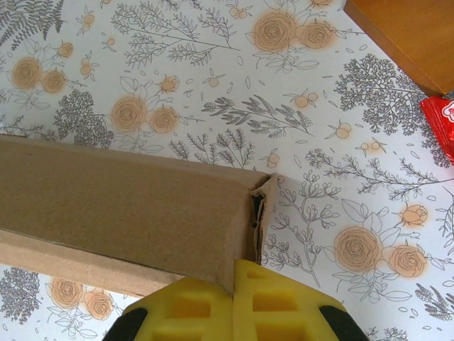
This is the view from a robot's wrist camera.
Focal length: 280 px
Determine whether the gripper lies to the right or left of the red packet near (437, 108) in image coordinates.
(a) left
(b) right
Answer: a
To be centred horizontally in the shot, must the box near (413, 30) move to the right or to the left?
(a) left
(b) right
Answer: a
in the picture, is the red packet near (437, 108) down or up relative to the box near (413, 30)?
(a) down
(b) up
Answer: a
